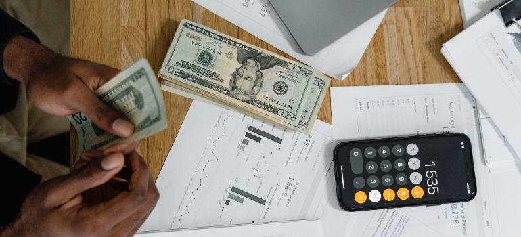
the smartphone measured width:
6.9 cm
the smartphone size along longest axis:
14.0 cm
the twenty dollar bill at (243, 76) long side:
16.3 cm
